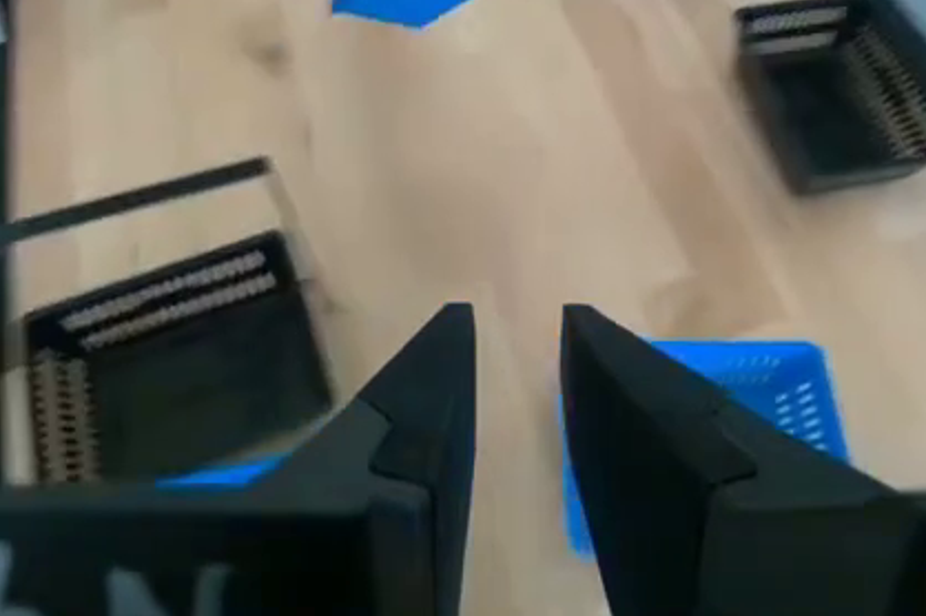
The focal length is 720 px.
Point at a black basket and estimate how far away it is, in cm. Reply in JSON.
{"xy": [854, 127], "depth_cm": 55.8}
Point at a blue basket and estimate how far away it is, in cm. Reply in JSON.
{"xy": [772, 373], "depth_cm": 42.6}
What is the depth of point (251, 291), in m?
0.47
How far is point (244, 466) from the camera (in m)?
0.43
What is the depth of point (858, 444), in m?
0.45
